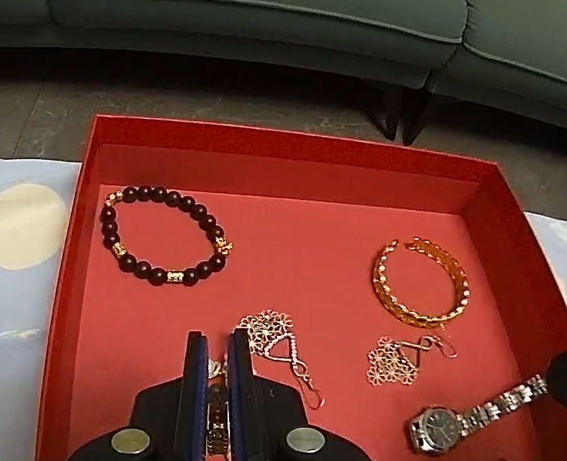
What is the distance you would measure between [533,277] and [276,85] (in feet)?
2.901

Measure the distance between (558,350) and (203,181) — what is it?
21.2cm

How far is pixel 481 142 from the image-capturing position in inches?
44.01

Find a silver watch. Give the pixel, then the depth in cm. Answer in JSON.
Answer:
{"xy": [458, 418], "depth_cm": 21.0}

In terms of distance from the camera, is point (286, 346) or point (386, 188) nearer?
point (286, 346)

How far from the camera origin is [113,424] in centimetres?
17.3

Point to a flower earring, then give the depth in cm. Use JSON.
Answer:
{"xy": [396, 360], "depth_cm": 22.9}

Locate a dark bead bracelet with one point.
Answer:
[169,244]

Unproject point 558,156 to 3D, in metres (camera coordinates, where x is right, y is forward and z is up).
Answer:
(0.798, 1.206, 0.208)

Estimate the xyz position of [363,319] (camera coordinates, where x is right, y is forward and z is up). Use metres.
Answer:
(0.042, 0.241, -0.045)

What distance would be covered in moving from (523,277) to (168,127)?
0.688 feet

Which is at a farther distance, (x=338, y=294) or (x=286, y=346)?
(x=338, y=294)

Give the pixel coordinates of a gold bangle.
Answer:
(421, 283)

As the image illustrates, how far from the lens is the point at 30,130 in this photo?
77.7 centimetres

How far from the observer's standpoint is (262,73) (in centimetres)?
105.6

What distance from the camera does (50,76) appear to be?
34.98 inches

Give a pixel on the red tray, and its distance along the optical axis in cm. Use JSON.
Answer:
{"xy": [533, 255], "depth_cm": 24.2}

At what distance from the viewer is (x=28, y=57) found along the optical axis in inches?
35.93

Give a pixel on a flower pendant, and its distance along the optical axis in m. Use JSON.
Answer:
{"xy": [281, 340], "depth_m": 0.220}

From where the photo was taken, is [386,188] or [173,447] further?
[386,188]

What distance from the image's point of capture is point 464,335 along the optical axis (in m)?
0.249

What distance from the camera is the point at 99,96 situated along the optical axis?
0.880m

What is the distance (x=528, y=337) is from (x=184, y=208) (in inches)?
8.00
